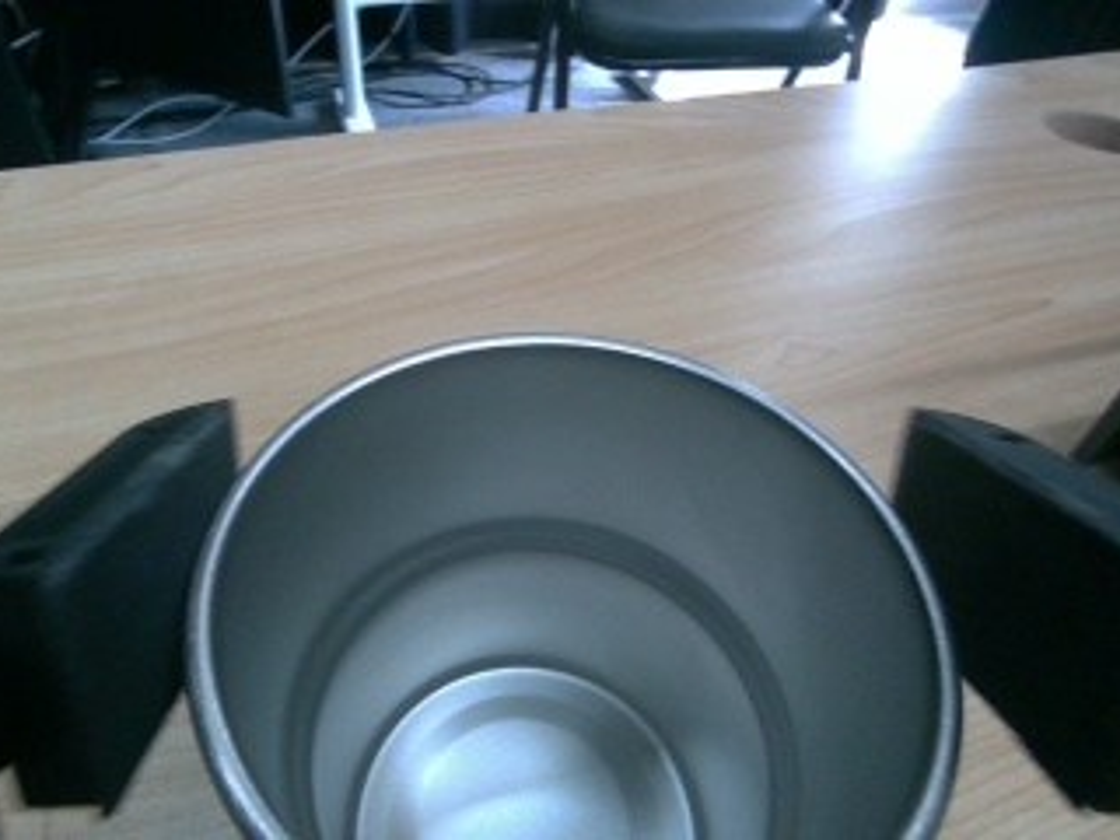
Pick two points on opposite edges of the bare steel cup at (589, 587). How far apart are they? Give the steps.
True size ≈ 6.9 cm
Endpoints: (197, 587), (929, 587)
Size in the image = 929 - 197 = 732 px
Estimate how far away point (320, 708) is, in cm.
9.6
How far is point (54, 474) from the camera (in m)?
0.197
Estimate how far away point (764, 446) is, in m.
0.089
